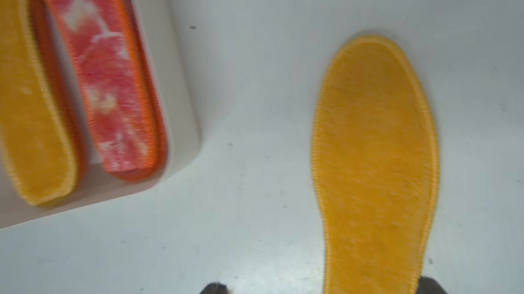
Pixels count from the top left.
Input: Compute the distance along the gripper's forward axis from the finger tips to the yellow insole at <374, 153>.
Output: 9.5 centimetres
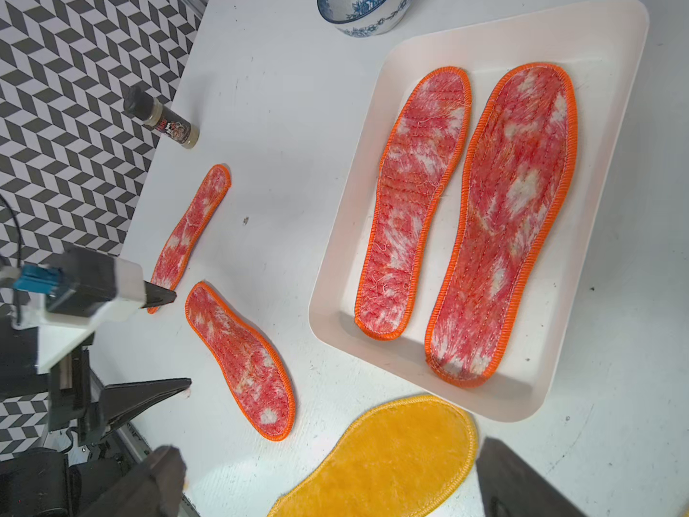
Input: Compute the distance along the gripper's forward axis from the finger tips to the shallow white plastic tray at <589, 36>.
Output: 22.1 centimetres
